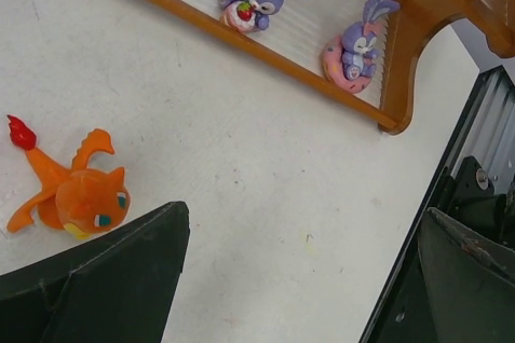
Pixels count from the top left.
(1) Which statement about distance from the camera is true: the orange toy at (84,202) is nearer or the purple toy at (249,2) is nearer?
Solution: the orange toy is nearer
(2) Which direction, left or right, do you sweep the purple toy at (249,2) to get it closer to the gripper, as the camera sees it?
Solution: right
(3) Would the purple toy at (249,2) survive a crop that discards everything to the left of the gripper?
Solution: no
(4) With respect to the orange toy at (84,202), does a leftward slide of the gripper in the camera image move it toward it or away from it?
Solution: toward it
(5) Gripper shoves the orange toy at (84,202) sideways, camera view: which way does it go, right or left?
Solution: left
